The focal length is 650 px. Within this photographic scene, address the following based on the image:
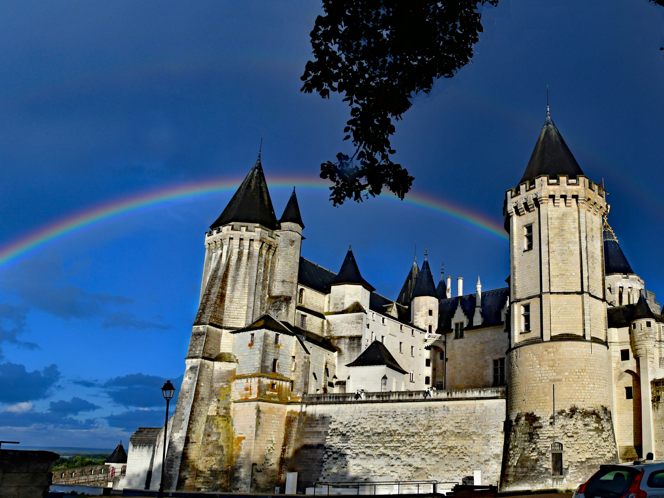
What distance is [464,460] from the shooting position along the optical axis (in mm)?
34149

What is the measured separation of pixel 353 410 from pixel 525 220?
14890mm

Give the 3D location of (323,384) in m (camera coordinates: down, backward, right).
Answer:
(9.30, -44.55, -0.62)

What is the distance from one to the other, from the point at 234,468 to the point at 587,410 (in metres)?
20.1

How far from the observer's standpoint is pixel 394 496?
23.7m

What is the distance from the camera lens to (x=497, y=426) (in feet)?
111

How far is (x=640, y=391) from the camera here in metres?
38.0

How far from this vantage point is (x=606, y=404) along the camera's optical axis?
3181cm

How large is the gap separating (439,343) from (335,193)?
146ft

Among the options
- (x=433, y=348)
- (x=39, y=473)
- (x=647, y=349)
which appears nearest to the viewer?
(x=39, y=473)

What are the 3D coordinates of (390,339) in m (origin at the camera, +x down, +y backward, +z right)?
(7.02, -50.62, 4.55)

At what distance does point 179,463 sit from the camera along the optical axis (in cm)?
3908

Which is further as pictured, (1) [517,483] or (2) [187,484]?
(2) [187,484]

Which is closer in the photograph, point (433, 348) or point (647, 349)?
point (647, 349)

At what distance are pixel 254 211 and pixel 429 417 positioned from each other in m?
19.6

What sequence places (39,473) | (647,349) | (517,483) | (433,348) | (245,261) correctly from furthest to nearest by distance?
(433,348) > (245,261) > (647,349) > (517,483) > (39,473)

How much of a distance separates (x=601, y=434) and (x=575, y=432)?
1.13m

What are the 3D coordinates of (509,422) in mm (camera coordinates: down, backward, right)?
(8853, -33363, 9030)

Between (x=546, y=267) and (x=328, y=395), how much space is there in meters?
15.1

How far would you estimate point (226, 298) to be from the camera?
44.1m

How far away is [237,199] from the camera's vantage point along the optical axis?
4808 centimetres

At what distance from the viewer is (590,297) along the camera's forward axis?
33.5 m

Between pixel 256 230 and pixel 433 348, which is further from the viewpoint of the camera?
pixel 433 348
